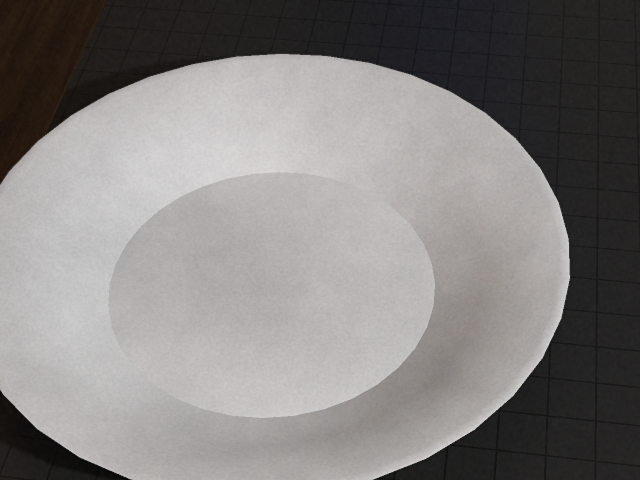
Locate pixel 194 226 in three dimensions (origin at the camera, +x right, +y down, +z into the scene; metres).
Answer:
(-0.041, -0.004, 0.411)

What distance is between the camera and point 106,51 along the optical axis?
0.483 metres

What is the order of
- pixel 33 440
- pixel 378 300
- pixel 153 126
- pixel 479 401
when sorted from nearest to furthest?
pixel 479 401
pixel 33 440
pixel 378 300
pixel 153 126

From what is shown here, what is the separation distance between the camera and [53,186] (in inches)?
15.98

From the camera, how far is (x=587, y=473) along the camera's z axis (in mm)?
347

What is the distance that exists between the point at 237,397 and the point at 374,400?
3.9 cm

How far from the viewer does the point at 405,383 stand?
0.361 metres

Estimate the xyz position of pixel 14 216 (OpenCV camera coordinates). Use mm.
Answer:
(-95, -7, 394)

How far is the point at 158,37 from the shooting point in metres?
0.488

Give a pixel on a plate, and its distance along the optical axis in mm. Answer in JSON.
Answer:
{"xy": [274, 272], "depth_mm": 396}

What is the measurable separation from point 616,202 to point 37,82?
500 millimetres

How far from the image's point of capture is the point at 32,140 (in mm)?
823

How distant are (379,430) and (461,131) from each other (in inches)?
4.61

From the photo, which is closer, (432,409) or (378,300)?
(432,409)

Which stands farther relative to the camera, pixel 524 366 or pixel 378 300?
pixel 378 300

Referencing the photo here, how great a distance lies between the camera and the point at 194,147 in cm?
42.9

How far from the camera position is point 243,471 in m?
0.329

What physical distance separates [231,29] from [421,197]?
123mm
